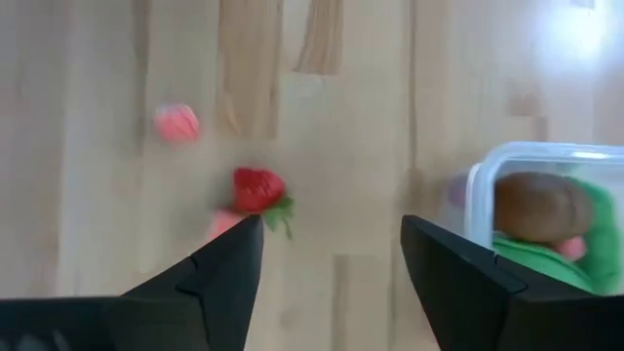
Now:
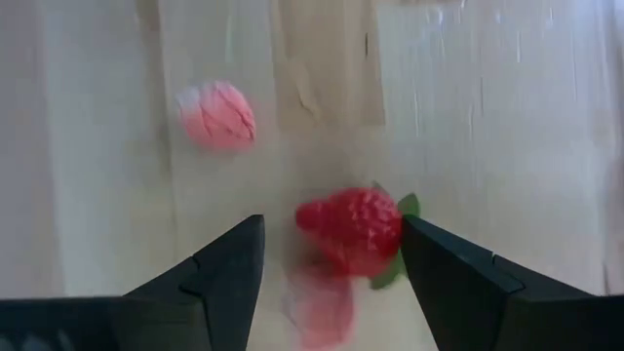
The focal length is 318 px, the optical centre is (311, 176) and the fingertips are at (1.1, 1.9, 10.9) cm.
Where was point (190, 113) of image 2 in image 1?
[161, 120]
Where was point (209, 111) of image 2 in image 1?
[173, 120]
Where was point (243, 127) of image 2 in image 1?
[192, 130]
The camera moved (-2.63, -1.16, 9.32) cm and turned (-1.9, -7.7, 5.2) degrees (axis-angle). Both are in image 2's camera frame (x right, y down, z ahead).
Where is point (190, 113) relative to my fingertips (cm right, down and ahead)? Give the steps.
Same point in image 1: (161, 120)
Lens distortion: small
Without the rotation = (161, 120) rotated by (1.9, 7.7, -5.2) degrees = (205, 124)
Disparity in x = 205 − 190 = 15 px
Pixels from centre = 205 − 311 = -106 px
Depth = (focal length × move right − pixels from centre × move ahead) ÷ disparity = (318 × (-2.63) − (-106) × 9.32) ÷ 15 = (-836.34 − (-987.92)) ÷ 15 = 151.58 ÷ 15 = 10.1 cm
Right of the camera = (x − centre x) × depth ÷ focal length = (190 − 311) × 10.1 ÷ 318 = -3.8 cm
Down from the camera = (y − centre y) × depth ÷ focal length = (113 − 176) × 10.1 ÷ 318 = -2.0 cm
From the fingertips = (right, down, depth) − fingertips = (-3.8, -2.0, 10.1) − (1.1, 1.9, 10.9) = (-4.9, -3.9, -0.8) cm
Would closing now pinch that exact spot? no
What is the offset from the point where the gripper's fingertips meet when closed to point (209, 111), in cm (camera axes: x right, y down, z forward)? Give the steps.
Same point in image 1: (173, 120)
Lens distortion: small, but there's too little parallax to triangulate reliably
Depth by eye ≈ 10.9 cm
Right of the camera = (x − centre x) × depth ÷ focal length = (209 − 311) × 10.9 ÷ 318 = -3.5 cm
Down from the camera = (y − centre y) × depth ÷ focal length = (111 − 176) × 10.9 ÷ 318 = -2.2 cm
From the fingertips = (right, down, depth) − fingertips = (-3.5, -2.2, 10.9) − (1.1, 1.9, 10.9) = (-4.6, -4.1, 0.0) cm
Would closing now pinch that exact spot? no
